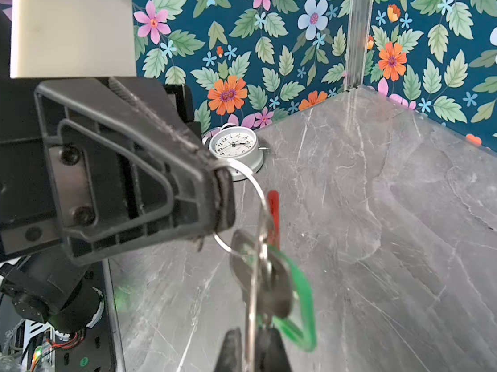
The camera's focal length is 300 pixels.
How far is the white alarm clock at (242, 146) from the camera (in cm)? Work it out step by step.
True size ~ 11.5 cm
Opposite edges: (214, 135), (263, 155)
Apparent size = sqrt((263 - 214)**2 + (155 - 135)**2) = 53 px
Depth = focal length * true size / apparent size = 300 * 11.5 / 53 = 65.1 cm
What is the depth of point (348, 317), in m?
0.40
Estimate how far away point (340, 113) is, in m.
0.74
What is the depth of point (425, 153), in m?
0.60
